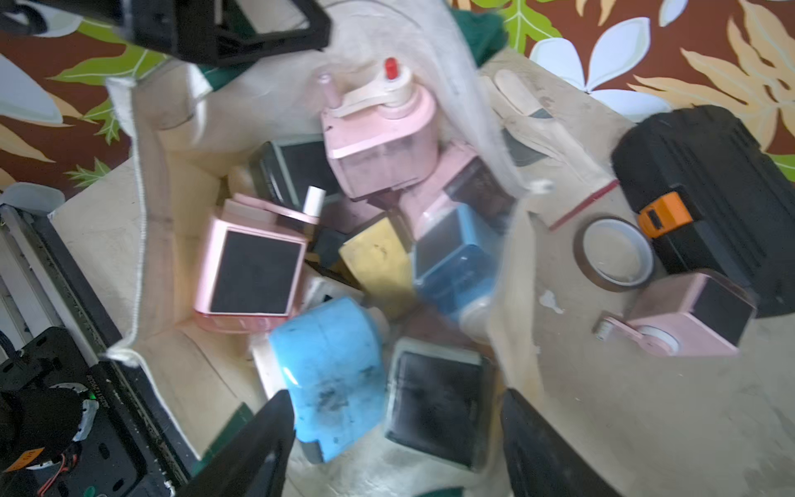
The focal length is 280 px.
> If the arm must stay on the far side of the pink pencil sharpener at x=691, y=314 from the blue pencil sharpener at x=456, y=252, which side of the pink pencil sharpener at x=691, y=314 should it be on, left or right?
Right
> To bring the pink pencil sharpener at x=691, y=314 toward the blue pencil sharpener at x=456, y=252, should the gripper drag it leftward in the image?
Yes
